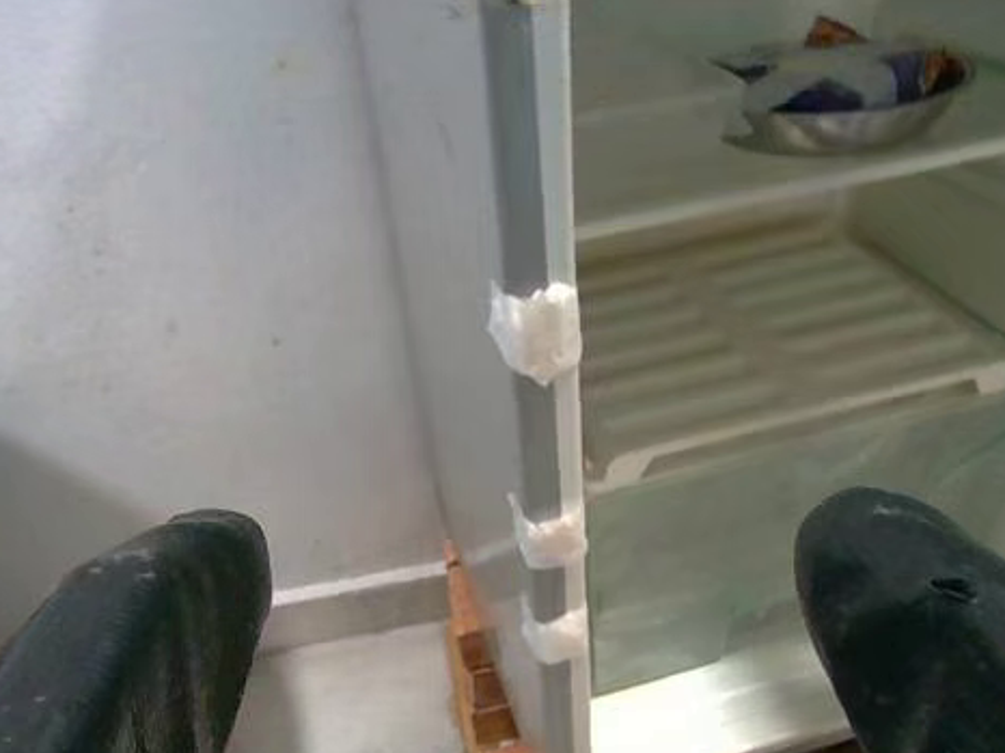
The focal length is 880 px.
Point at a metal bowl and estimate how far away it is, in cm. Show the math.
Location: (861, 128)
Opposite edges: (746, 147), (955, 95)
Size in pixels = sqrt((955 - 746)**2 + (147 - 95)**2) = 215 px
True size ~ 11.7 cm
Depth = focal length * true size / size in pixels = 880 * 11.7 / 215 = 47.9 cm
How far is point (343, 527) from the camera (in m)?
1.01
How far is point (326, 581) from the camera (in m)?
1.06
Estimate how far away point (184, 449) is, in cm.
91.6
